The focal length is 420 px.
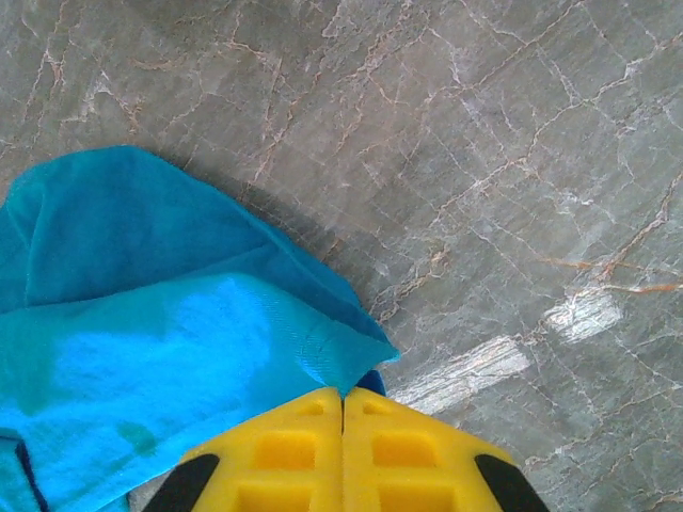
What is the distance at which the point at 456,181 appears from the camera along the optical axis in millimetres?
174

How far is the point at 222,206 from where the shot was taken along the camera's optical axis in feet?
0.634

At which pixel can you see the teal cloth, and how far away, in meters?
(160, 320), 0.185 meters

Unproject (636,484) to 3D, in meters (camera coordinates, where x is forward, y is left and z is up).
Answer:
(0.182, -0.128, -0.102)

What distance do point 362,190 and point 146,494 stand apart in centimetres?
21.7

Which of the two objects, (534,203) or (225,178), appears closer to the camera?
(534,203)

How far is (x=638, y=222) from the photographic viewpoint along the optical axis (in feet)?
0.534

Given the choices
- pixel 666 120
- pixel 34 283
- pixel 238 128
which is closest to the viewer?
pixel 666 120

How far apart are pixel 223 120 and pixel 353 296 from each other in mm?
100

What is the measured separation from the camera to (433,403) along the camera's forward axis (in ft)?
0.638

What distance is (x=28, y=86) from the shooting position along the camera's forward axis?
0.683 feet

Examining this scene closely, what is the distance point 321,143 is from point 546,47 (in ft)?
0.316

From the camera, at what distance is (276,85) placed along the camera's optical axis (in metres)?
0.183

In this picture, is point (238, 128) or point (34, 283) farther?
point (34, 283)

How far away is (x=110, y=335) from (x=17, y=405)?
7.6cm

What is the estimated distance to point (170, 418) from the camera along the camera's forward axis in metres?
0.203

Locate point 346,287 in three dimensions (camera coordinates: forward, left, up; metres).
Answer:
(0.185, 0.000, -0.015)

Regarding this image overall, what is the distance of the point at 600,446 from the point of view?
0.182 meters
